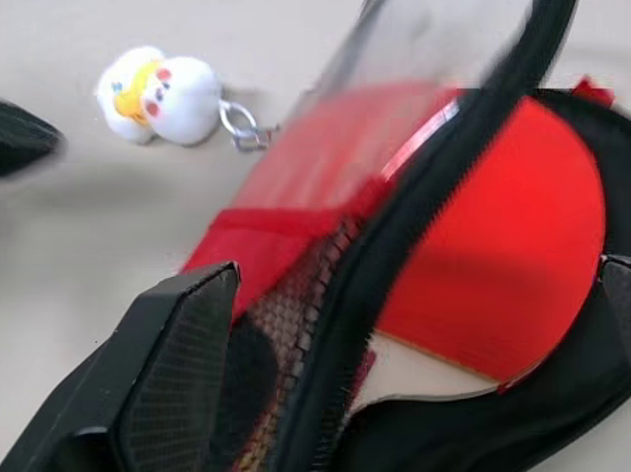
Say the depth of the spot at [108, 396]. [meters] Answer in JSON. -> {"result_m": 0.06}
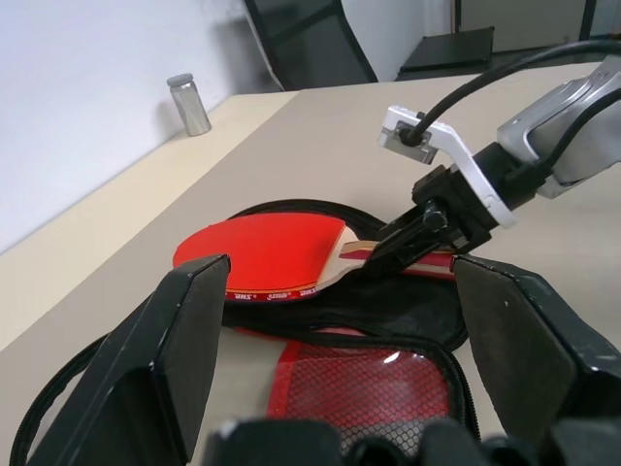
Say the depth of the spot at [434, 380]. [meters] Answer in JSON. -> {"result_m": 0.25}
